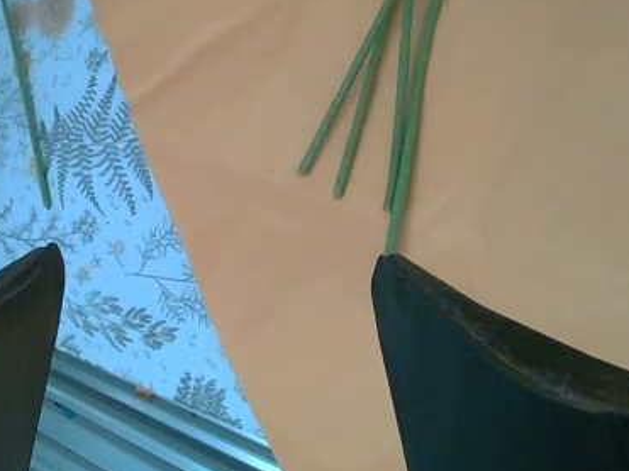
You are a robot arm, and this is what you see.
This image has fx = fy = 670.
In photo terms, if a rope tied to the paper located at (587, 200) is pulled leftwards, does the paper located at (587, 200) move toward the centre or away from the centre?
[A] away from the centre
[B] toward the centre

[B] toward the centre

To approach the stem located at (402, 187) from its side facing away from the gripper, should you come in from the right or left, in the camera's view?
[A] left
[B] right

[B] right

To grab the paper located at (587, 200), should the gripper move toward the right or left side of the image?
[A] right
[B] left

[A] right

